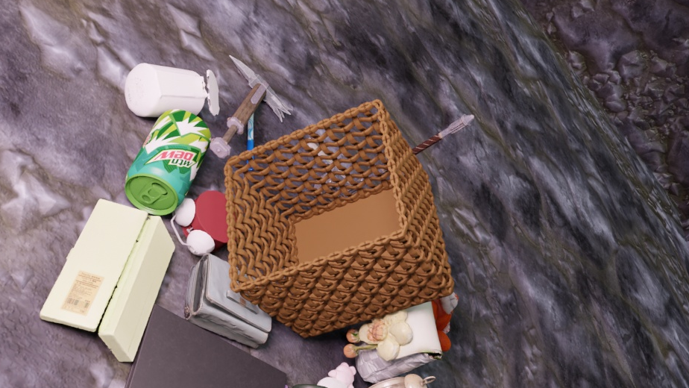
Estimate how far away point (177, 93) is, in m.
1.00
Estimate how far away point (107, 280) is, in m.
0.82
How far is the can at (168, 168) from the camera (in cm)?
96.4
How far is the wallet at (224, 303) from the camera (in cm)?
96.9
